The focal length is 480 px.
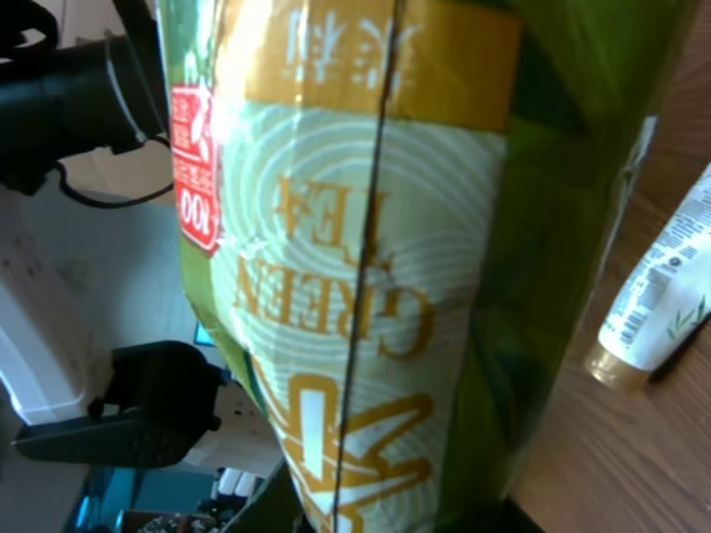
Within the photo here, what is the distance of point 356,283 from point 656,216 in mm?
448

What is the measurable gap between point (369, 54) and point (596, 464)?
18.51 inches

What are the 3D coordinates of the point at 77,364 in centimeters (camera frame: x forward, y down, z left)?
(37.5, 7.5, 20.9)

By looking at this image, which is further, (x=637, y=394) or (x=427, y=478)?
(x=637, y=394)

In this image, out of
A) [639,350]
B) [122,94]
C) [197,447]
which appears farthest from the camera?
[197,447]

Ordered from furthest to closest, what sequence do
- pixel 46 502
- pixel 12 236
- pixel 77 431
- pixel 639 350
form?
pixel 46 502, pixel 77 431, pixel 639 350, pixel 12 236

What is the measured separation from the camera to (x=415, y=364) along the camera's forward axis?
6.3 cm

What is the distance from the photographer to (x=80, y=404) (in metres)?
0.38

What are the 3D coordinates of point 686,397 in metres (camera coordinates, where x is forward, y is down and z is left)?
(0.350, 0.100, -0.253)

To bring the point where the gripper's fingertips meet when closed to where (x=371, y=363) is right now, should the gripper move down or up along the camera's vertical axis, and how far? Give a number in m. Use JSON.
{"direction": "up", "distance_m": 0.022}

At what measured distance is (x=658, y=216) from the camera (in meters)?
0.41

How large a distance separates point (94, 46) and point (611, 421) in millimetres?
474

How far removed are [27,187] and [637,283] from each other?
0.43 meters

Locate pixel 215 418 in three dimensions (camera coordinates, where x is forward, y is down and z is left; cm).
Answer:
(42.2, 13.1, 12.0)

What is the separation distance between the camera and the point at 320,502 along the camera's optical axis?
2.50 inches

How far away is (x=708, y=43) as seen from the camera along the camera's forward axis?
0.40 meters

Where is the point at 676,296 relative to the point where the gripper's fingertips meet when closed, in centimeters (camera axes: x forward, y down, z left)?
(24.8, -1.2, -23.4)

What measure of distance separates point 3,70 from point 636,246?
1.590 ft

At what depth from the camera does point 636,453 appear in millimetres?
382

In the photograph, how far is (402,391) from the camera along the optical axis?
6.4cm

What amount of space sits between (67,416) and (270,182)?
411mm

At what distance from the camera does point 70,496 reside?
3.15 metres

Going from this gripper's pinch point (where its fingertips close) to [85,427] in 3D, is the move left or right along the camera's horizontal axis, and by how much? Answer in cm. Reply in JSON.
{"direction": "left", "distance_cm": 21.5}

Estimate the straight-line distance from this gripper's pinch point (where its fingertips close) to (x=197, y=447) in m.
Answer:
0.38

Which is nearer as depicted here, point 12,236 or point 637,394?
point 12,236

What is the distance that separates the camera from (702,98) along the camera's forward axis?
39.4 cm

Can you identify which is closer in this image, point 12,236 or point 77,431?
point 12,236
